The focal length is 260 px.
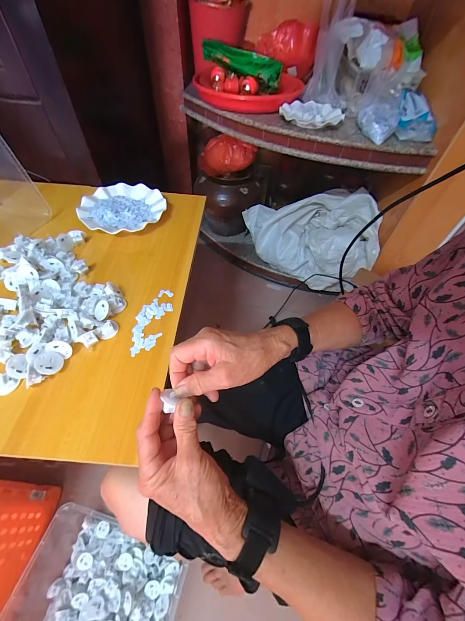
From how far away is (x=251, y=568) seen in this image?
0.24 m

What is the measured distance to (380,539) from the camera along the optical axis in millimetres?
284

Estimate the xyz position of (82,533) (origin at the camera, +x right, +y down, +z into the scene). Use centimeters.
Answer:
(-36.0, 53.3, 61.9)

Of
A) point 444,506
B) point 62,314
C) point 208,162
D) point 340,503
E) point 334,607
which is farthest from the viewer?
point 208,162

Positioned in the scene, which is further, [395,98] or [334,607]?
[395,98]

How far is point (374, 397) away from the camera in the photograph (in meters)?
0.31

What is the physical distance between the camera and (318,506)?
1.104 feet

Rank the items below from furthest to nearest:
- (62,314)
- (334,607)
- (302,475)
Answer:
(62,314) → (302,475) → (334,607)

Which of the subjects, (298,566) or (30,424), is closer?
(298,566)

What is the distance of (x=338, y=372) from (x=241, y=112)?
81.8 centimetres

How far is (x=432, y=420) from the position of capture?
0.762 ft

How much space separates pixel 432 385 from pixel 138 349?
369 millimetres

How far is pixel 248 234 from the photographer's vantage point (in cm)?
125.5

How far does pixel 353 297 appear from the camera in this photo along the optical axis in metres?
0.38

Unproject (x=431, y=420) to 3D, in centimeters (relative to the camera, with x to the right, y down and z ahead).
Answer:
(17.9, 9.9, 23.3)

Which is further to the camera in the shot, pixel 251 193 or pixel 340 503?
pixel 251 193

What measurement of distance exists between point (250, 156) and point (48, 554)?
4.396 ft

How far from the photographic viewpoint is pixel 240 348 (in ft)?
0.92

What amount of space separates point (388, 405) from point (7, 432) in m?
0.45

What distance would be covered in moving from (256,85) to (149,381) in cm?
91.4

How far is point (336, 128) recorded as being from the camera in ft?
2.36

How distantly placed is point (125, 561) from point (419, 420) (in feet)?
2.34

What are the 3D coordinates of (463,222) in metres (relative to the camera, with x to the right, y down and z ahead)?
(0.722, -0.277, 0.810)
